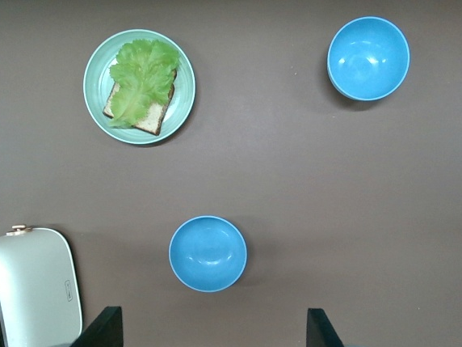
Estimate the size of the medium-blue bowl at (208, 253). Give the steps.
Actual span ~ 13.7 cm
Opposite edges: (169, 254), (247, 254)
Span in the image = 247 - 169 = 78 px
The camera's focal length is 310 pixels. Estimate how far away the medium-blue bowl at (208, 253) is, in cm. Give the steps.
Distance = focal length * actual span / span in the image = 310 * 13.7 / 78 = 54.4 cm
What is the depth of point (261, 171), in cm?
57.8
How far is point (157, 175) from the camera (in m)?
0.583
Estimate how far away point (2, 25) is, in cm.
56.8
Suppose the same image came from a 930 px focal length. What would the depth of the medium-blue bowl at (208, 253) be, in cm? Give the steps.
Distance = focal length * actual span / span in the image = 930 * 13.7 / 78 = 163.3 cm
